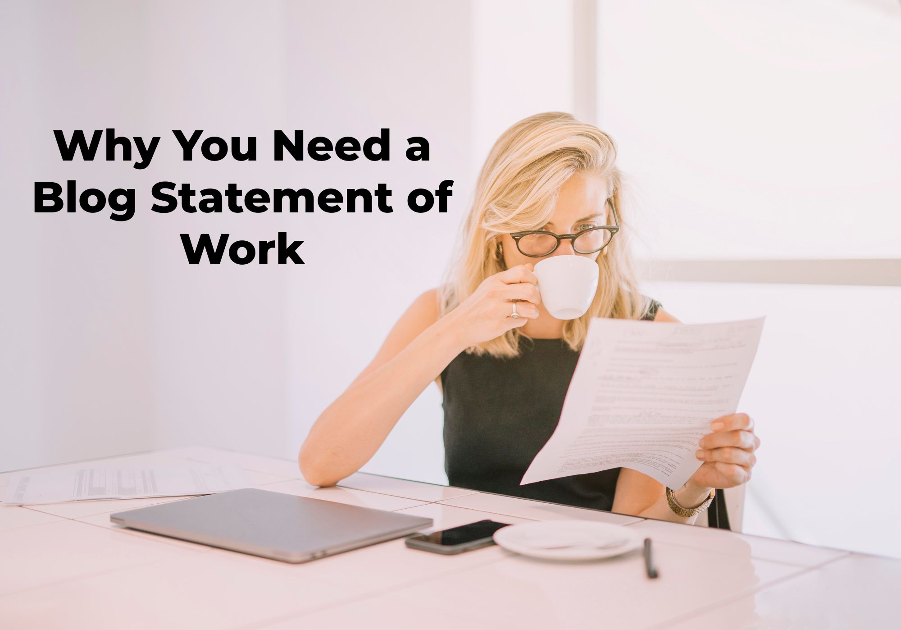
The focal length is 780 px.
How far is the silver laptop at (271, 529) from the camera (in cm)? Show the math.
Edges: (112, 515), (431, 525)
True span ≈ 35.3 cm
Span in pixels = √((431 − 112)² + (525 − 515)²) = 319 px
Depth = focal length × true span ÷ span in pixels = 780 × 35.3 ÷ 319 = 86.3 cm
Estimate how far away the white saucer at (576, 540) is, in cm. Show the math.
Edges: (493, 539), (642, 539)
True span ≈ 15.1 cm
Span in pixels = 642 − 493 = 149 px
Depth = focal length × true span ÷ span in pixels = 780 × 15.1 ÷ 149 = 79.0 cm
